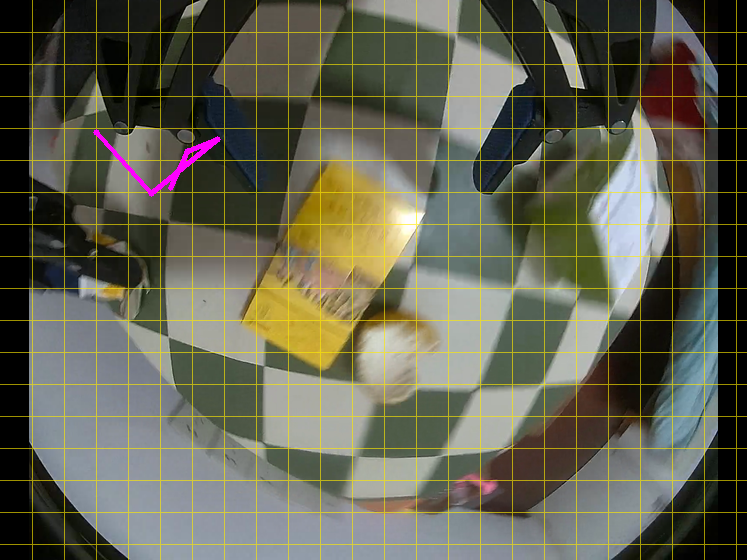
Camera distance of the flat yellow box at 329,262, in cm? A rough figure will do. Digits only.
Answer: 14
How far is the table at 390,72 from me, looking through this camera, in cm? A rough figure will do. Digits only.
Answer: 13
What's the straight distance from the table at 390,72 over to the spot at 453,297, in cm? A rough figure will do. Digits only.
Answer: 15
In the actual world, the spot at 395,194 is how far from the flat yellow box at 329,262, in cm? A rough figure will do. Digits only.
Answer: 5
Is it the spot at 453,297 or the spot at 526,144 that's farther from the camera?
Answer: spot at 453,297
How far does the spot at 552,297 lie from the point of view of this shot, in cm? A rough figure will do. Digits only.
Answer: 18
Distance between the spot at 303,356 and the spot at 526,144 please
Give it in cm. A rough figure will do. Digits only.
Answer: 16
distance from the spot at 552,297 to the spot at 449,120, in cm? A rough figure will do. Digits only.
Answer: 16
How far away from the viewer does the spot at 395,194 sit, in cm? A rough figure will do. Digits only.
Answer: 15
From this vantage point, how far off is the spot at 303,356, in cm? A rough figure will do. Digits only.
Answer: 15
